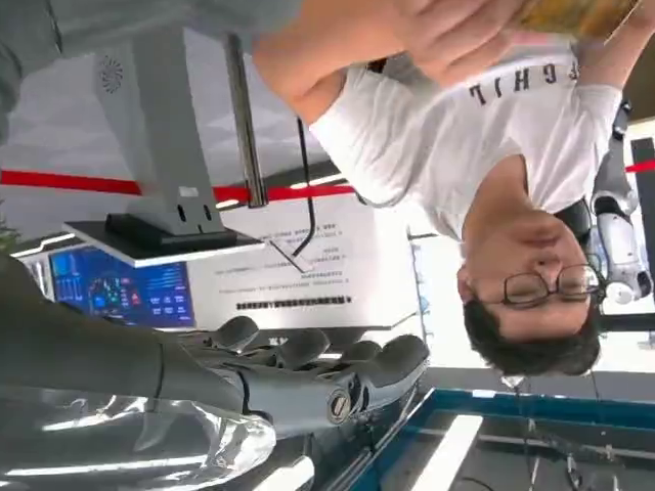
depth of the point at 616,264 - 147 cm
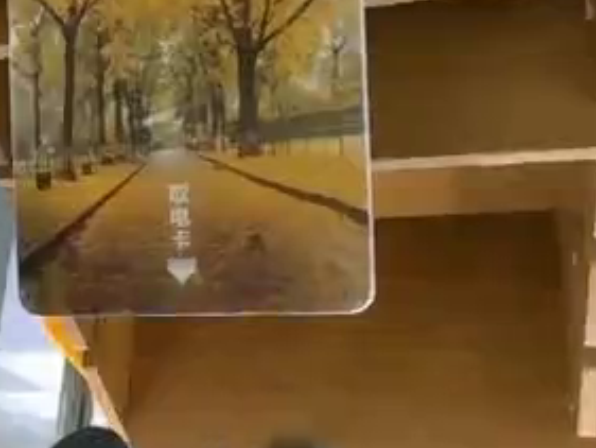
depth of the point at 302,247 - 14 cm
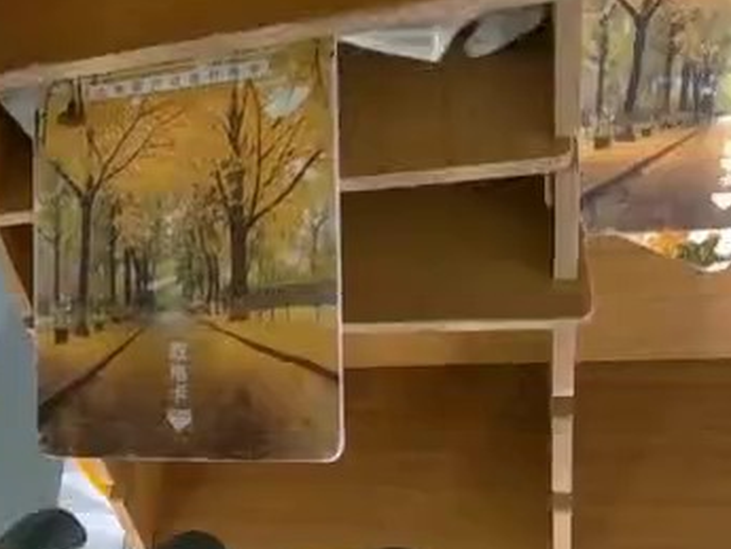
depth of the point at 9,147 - 17 cm
